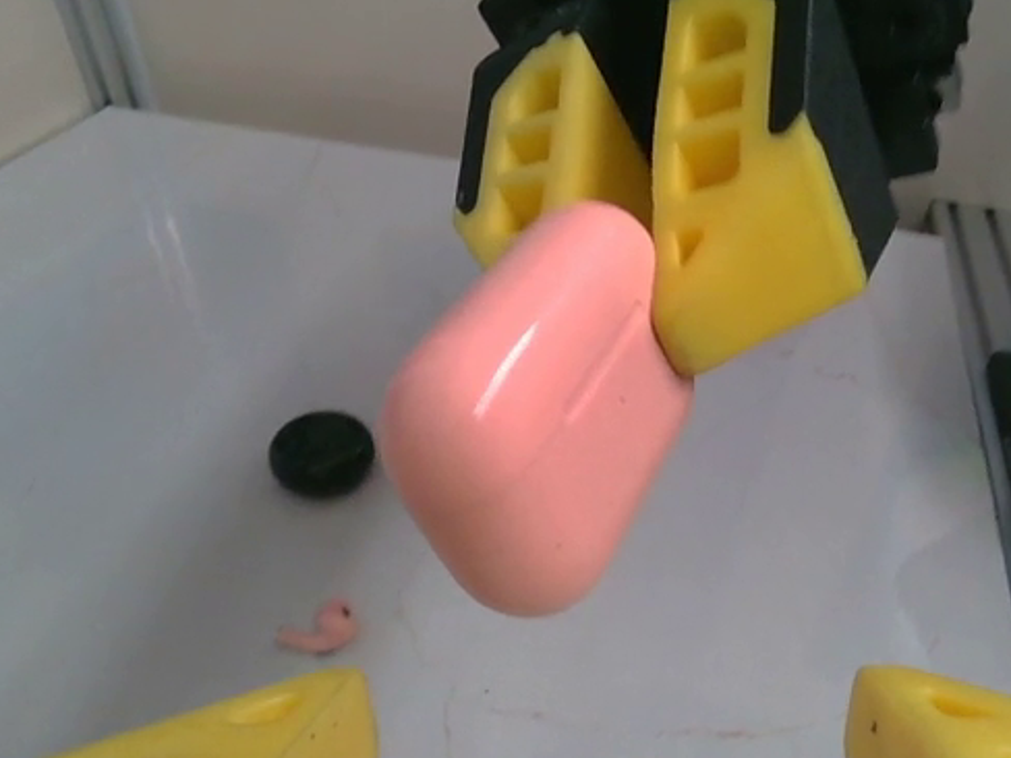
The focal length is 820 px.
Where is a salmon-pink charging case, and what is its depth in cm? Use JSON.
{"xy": [535, 417], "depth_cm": 10.0}
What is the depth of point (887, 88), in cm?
16.8
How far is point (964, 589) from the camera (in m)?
0.371
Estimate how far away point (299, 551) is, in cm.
36.5
